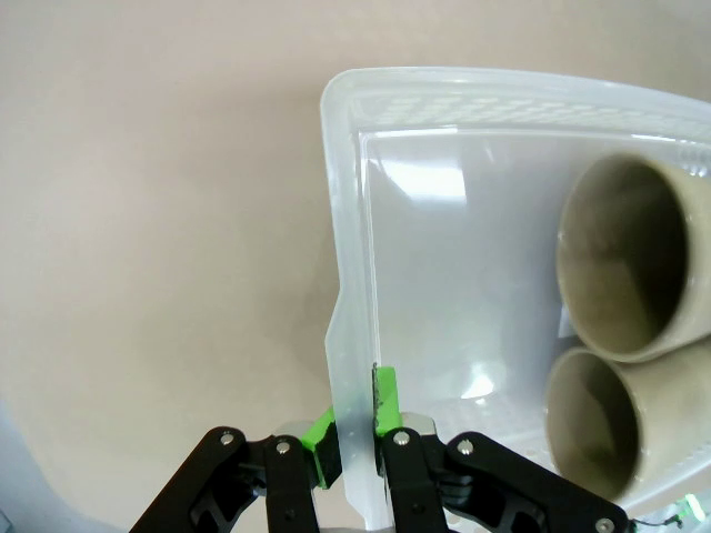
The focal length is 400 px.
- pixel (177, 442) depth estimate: 26.7 cm
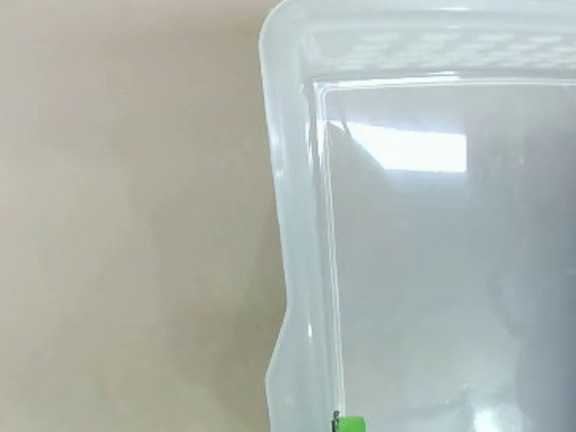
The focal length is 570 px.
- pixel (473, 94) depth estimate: 18.6 cm
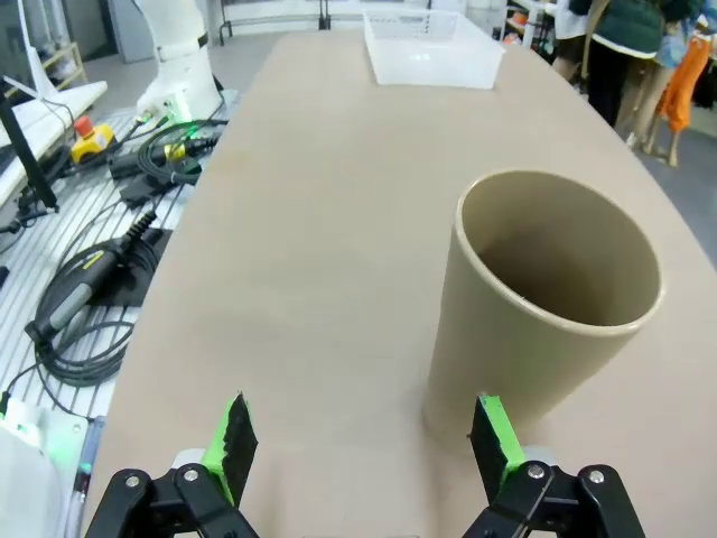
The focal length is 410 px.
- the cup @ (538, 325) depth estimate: 11.4 cm
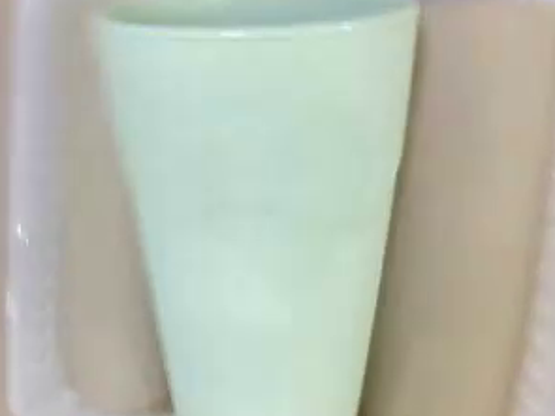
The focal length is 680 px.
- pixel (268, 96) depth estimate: 16.6 cm
